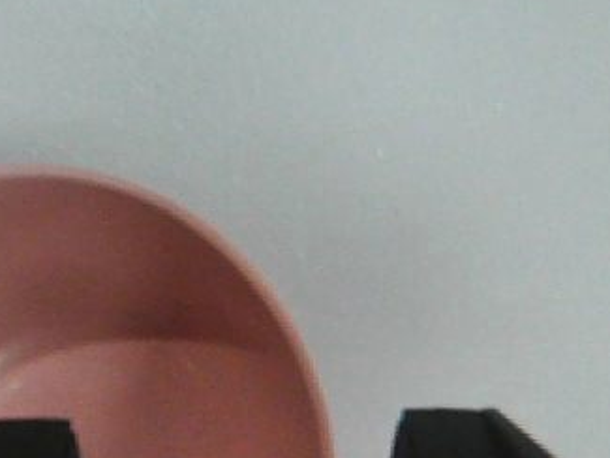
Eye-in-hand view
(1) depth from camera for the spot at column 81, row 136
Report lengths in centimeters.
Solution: Relative to the camera, the spot at column 81, row 136 sits at a depth of 26.3 centimeters.
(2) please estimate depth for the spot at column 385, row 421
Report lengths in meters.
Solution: The spot at column 385, row 421 is at a depth of 0.252 meters.
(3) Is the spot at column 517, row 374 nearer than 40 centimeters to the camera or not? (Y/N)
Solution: Y
